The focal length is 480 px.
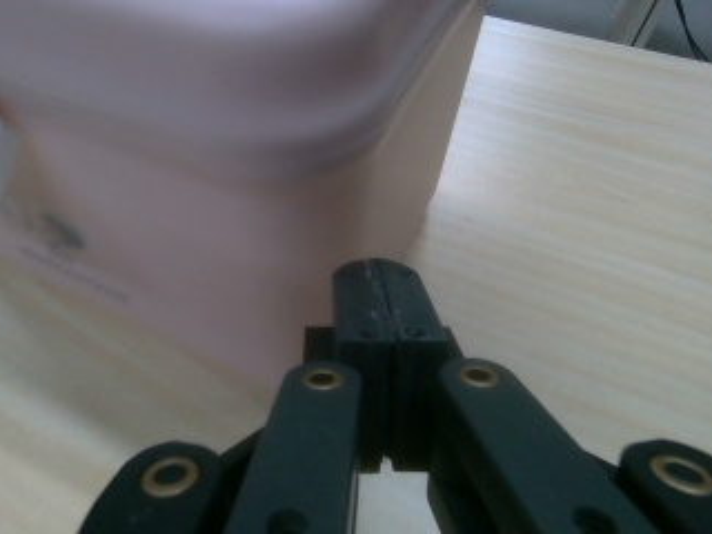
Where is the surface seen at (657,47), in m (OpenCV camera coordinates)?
(0.920, -0.672, 1.530)

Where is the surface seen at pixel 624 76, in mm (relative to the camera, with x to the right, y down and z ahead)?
(186, -133, 347)

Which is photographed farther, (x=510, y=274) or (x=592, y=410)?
(x=510, y=274)

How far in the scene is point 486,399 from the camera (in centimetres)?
6.2

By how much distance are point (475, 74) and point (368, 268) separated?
0.948 ft

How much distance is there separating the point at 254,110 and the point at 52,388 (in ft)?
0.586

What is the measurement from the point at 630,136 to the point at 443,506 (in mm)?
305

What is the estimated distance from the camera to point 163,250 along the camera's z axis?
0.150 m

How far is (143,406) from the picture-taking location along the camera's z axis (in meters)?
0.189

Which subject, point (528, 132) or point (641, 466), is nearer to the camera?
point (641, 466)

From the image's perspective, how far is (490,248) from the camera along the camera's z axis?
0.245 metres

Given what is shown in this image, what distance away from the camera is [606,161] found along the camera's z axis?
289 mm

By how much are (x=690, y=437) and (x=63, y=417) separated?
246mm

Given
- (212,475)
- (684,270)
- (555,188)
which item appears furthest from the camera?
(555,188)

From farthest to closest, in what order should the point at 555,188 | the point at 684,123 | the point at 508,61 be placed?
1. the point at 508,61
2. the point at 684,123
3. the point at 555,188

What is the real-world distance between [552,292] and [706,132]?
0.178 meters

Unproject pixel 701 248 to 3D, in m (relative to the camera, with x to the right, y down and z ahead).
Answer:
(0.174, -0.010, 0.253)

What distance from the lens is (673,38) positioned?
156.3 centimetres

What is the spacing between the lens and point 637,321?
0.224 m

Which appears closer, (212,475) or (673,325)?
(212,475)

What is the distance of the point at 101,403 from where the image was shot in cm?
18.8

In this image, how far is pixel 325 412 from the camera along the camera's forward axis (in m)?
0.061

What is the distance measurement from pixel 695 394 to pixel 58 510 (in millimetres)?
251
